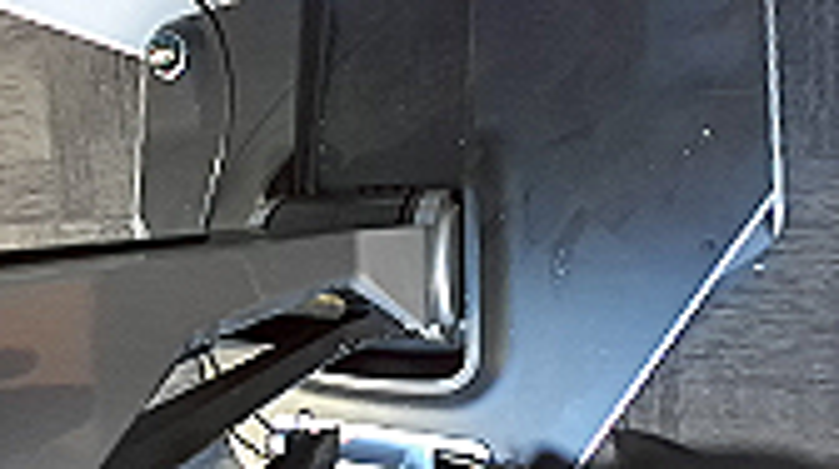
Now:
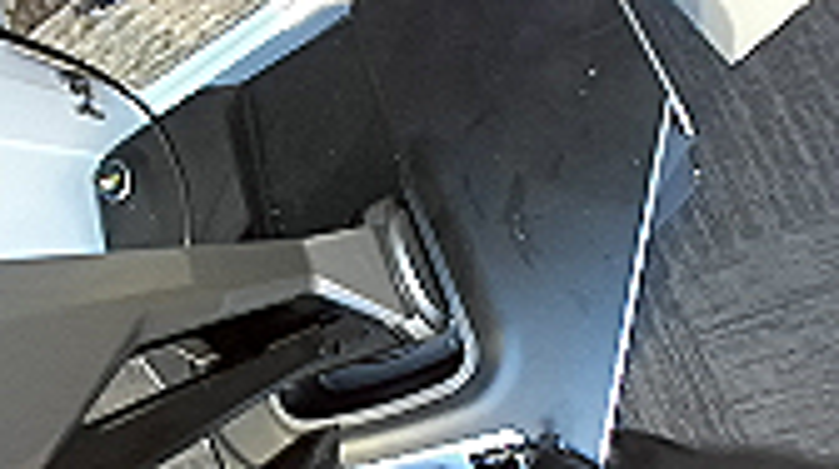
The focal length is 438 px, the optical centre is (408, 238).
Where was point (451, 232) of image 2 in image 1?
[495, 245]
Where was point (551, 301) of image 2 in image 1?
[566, 345]
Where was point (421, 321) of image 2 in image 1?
[436, 329]
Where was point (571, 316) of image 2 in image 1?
[579, 366]
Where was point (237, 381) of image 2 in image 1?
[262, 384]
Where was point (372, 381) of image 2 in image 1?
[365, 345]
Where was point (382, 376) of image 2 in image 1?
[376, 345]
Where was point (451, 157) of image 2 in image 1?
[522, 165]
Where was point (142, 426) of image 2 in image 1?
[169, 432]
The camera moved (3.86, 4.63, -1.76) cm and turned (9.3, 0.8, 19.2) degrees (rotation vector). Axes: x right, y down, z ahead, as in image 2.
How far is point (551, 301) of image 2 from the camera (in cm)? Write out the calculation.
Same point in image 1: (566, 345)
Lens distortion: small
Corrected for the turn = (566, 345) rotated by (-9.3, -0.8, -19.2) degrees = (605, 361)
Disparity in y = 361 - 301 = 60 px
Pixels from centre = 361 - 238 = 123 px
Depth = (focal length × move down - pixels from centre × move ahead) / disparity = (438 × 4.63 - 123 × (-1.76)) / 60 = (2027.94 - (-216.48)) / 60 = 2244.42 / 60 = 37.4 cm
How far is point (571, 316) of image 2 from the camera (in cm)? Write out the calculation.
Same point in image 1: (579, 366)
Lens distortion: small
Corrected for the turn = (579, 366) rotated by (-9.3, -0.8, -19.2) degrees = (627, 378)
Disparity in y = 378 - 316 = 62 px
Pixels from centre = 378 - 238 = 140 px
Depth = (focal length × move down - pixels from centre × move ahead) / disparity = (438 × 4.63 - 140 × (-1.76)) / 62 = (2027.94 - (-246.4)) / 62 = 2274.34 / 62 = 36.7 cm
